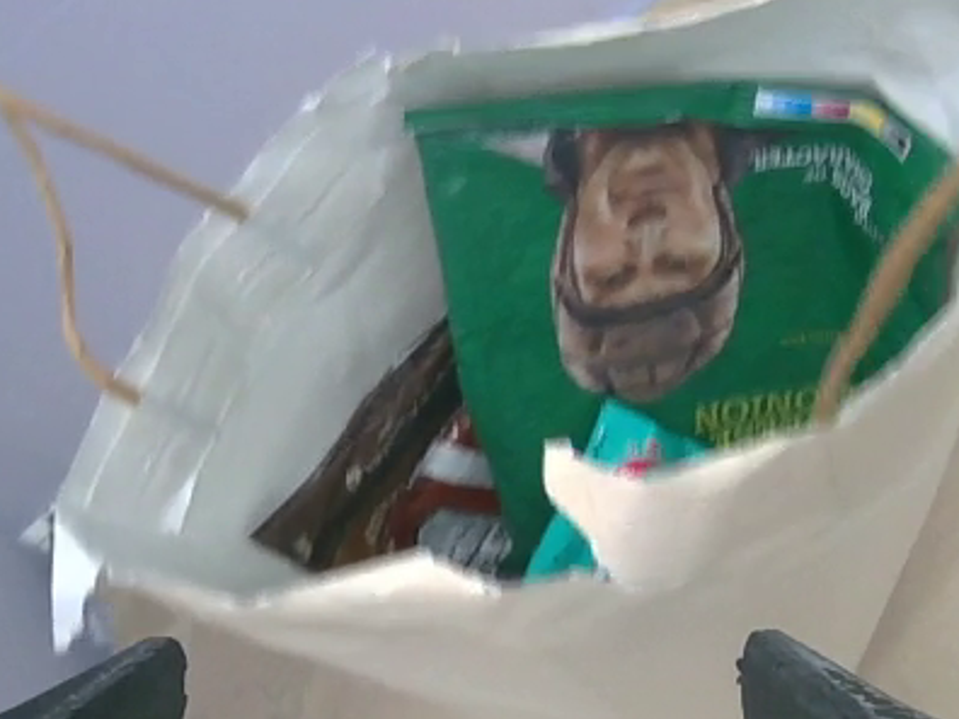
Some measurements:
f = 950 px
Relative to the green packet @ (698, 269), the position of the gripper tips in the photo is lower.
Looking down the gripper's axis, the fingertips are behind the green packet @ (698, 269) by 22 centimeters.
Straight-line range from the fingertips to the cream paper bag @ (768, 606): 16 centimeters.
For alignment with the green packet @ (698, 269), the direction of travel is right.
